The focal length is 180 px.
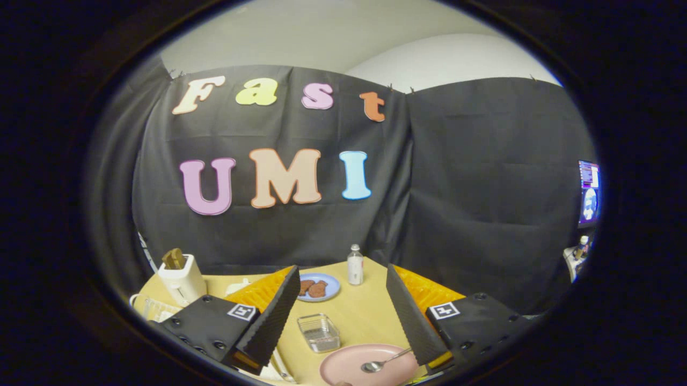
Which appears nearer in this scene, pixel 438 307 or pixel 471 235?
pixel 438 307

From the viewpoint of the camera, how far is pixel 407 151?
1169mm

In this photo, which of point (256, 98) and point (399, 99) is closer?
point (256, 98)

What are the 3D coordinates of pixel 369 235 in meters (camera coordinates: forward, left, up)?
(1.096, -0.145, -0.257)

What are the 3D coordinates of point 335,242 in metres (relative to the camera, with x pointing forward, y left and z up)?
(0.985, 0.067, -0.281)

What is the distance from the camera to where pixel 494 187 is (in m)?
0.69

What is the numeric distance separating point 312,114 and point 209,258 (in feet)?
3.60

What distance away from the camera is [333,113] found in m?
0.96

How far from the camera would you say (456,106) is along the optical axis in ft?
2.72

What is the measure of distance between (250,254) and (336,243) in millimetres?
497

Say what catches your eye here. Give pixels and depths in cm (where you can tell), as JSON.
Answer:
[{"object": "round pink plate", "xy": [349, 367]}, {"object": "small clear square basket", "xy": [319, 332]}, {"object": "white cap", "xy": [355, 247], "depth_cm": 67.8}, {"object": "pale wire rack", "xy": [153, 309]}, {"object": "light wooden tabletop", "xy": [365, 311], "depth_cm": 47.5}, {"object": "shiny metal spoon", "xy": [378, 365]}]

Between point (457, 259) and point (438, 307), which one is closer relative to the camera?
point (438, 307)

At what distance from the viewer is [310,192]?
92.7cm

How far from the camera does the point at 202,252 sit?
66.2cm

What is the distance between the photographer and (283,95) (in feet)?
2.63

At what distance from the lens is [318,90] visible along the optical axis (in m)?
0.90

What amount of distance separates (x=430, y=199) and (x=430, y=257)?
0.44 m

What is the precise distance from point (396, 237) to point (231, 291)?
1047 mm
